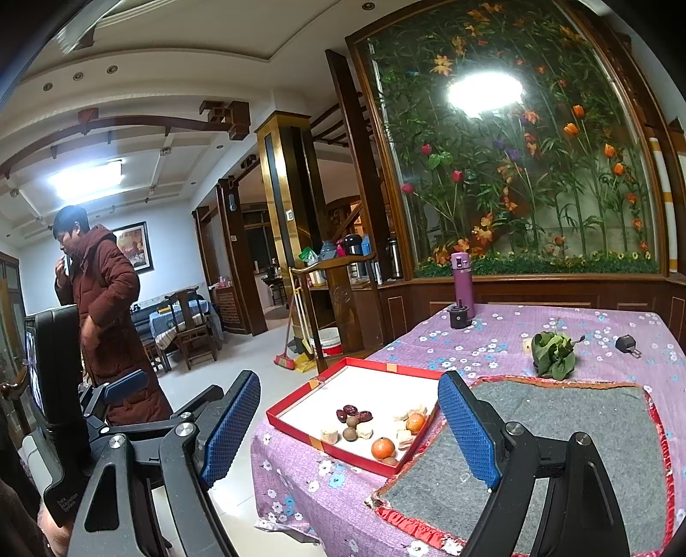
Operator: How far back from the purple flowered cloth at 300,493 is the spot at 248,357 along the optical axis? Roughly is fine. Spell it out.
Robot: two hundred seventy-seven centimetres
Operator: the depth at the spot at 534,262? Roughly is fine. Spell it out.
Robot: one hundred twenty-seven centimetres
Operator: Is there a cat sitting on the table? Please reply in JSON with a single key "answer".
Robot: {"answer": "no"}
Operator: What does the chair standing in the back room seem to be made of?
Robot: It seems to be made of dark wood.
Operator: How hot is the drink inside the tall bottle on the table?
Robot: Can't tell from the photo.
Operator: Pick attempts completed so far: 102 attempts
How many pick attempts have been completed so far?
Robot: 102 attempts
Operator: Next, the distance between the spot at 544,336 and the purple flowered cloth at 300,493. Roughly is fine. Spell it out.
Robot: sixty-six centimetres
